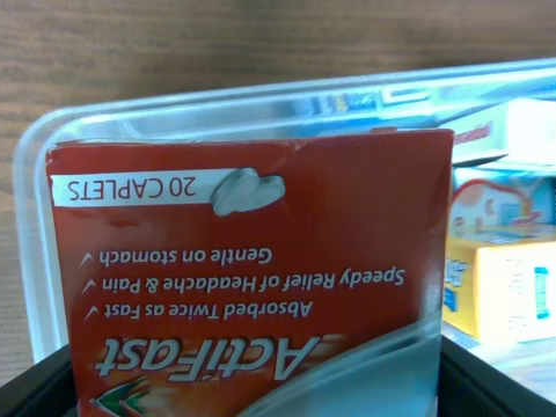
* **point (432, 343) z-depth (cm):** 7.0
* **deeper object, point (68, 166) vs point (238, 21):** point (238, 21)
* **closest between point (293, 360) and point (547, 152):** point (293, 360)
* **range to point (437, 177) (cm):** 6.5
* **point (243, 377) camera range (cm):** 6.6
